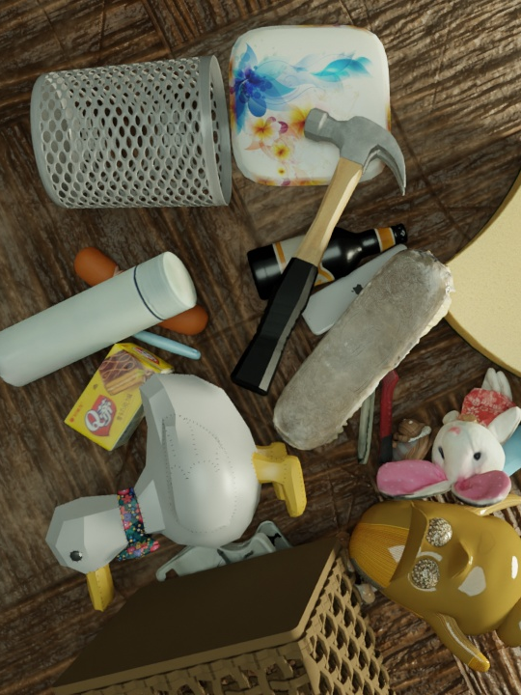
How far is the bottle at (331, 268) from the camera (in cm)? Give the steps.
Edges: (251, 276), (407, 235)
Physical size parallel to the image plane ≈ 18.5 cm
Size in the image = √((407 − 251)² + (276 − 235)²) = 161 px
Focal length ≈ 890 px
Distance = focal length × physical size / size in the image = 890 × 18.5 / 161 = 102.3 cm
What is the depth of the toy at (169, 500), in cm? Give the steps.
Edges: (52, 553), (282, 443)
Physical size parallel to the image plane ≈ 27.3 cm
Size in the image = √((282 − 52)² + (553 − 443)²) = 255 px
Distance = focal length × physical size / size in the image = 890 × 27.3 / 255 = 95.3 cm
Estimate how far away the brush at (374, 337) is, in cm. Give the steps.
Edges: (440, 261), (283, 440)
Physical size parallel to the image plane ≈ 26.3 cm
Size in the image = √((440 − 283)² + (440 − 261)²) = 238 px
Distance = focal length × physical size / size in the image = 890 × 26.3 / 238 = 98.3 cm
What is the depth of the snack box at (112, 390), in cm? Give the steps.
Edges: (148, 350), (90, 440)
Physical size parallel to the image plane ≈ 11.9 cm
Size in the image = √((148 − 90)² + (440 − 350)²) = 107 px
Distance = focal length × physical size / size in the image = 890 × 11.9 / 107 = 99.0 cm
